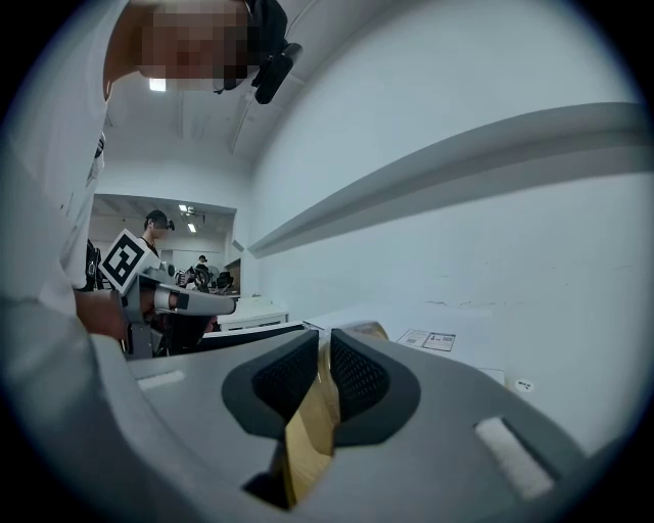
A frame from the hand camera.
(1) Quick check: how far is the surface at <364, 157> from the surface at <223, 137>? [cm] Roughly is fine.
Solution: 294 cm
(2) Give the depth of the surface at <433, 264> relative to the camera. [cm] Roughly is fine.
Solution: 49 cm
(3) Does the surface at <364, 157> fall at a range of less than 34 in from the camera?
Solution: yes
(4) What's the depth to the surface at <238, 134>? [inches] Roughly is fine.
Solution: 71 in
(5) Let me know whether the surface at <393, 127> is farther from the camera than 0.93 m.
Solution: no
